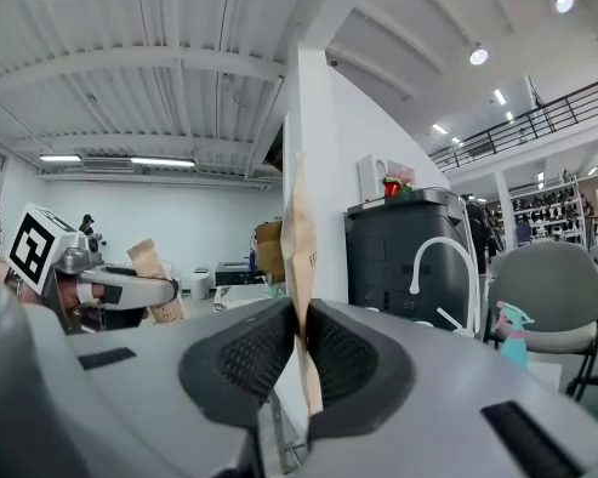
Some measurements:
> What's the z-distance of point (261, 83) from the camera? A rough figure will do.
1.7 metres.
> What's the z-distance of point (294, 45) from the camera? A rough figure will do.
1.0 metres.
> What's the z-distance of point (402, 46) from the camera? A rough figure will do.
2.9 metres.
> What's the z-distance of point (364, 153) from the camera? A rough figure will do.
2.3 metres.
